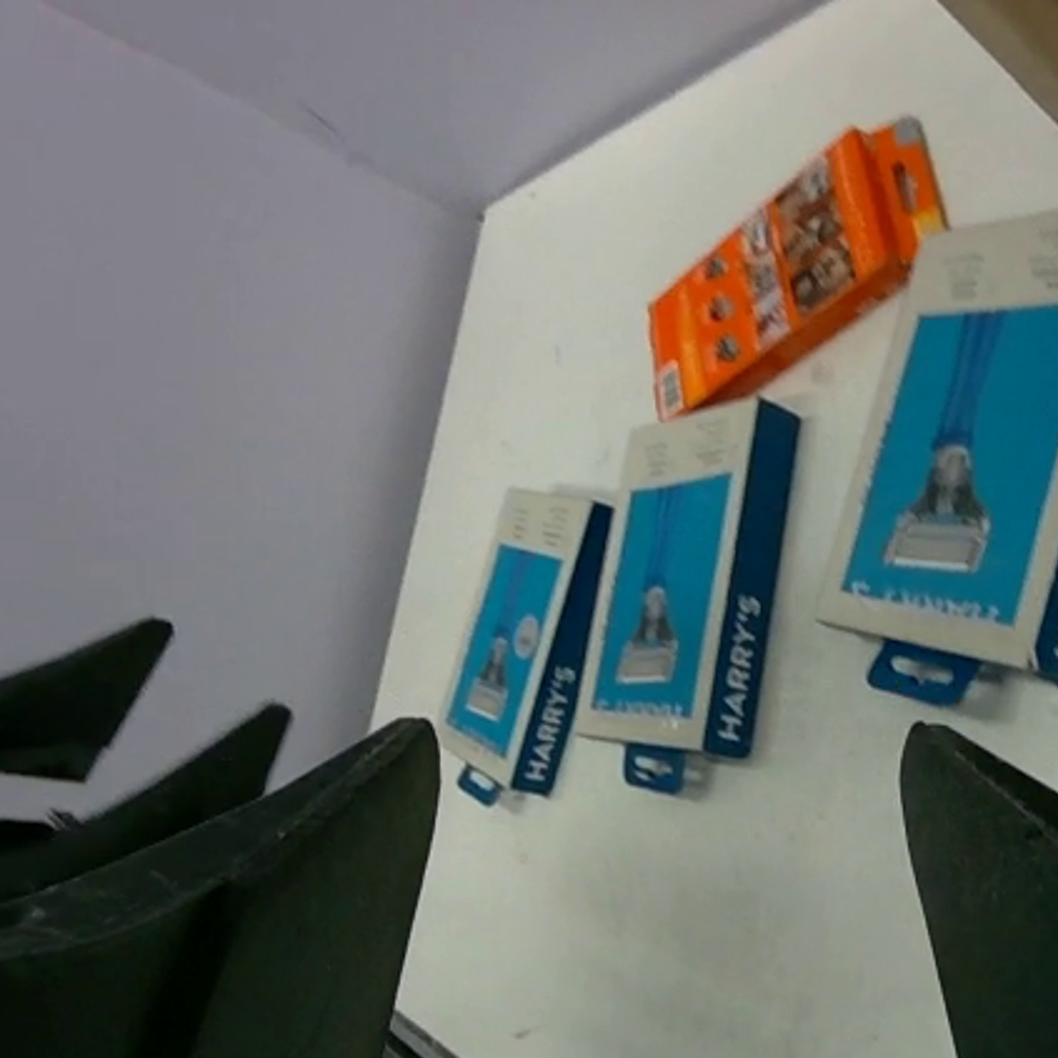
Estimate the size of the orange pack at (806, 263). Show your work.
Real span ≈ 20.0 cm
Opposite edges: (655, 392), (929, 161)
Span in pixels = √((929 − 655)² + (392 − 161)²) = 358 px
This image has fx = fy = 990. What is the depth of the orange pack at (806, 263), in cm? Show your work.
Depth = focal length × real span / span in pixels = 990 × 20.0 / 358 = 55.3 cm
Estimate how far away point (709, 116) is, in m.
0.680
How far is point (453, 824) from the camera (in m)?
0.719
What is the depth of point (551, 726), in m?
0.627
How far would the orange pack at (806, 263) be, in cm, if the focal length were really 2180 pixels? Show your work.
Depth = focal length × real span / span in pixels = 2180 × 20.0 / 358 = 121.8 cm
